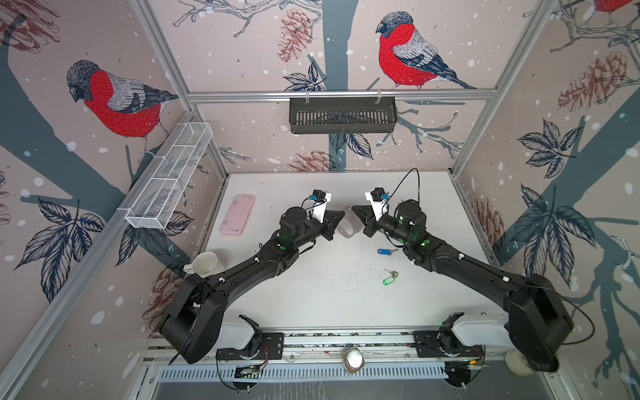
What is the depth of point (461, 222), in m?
1.054
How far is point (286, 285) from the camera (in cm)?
87.8
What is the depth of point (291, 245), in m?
0.652
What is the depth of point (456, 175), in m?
1.274
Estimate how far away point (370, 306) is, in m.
0.832
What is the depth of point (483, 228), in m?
1.063
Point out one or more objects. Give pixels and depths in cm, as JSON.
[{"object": "green tagged key", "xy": [389, 280], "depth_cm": 88.3}, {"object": "white wire mesh shelf", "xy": [180, 156], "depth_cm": 87.9}, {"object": "pink plastic case", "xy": [234, 223], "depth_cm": 103.0}]
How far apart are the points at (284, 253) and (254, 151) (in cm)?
73.5
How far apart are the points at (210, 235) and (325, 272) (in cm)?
51.5
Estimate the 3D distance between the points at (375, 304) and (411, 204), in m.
0.411
